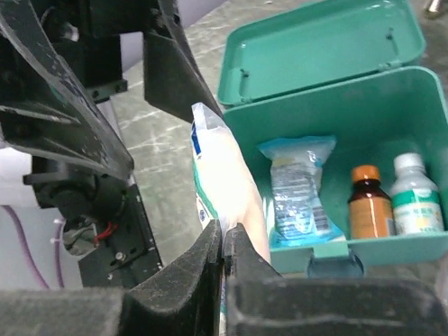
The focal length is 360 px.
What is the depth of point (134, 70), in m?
0.661
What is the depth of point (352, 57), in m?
0.385
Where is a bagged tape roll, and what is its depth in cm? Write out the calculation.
Position in the image: (227, 193)
Endpoints: (195, 189), (253, 178)
Size in the image = sqrt((253 - 195)^2 + (189 - 178)^2) = 59 px
Physical size ≈ 2.7 cm
Distance = focal length * physical size / size in the image = 360 * 2.7 / 59 = 16.5 cm
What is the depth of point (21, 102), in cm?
19.2
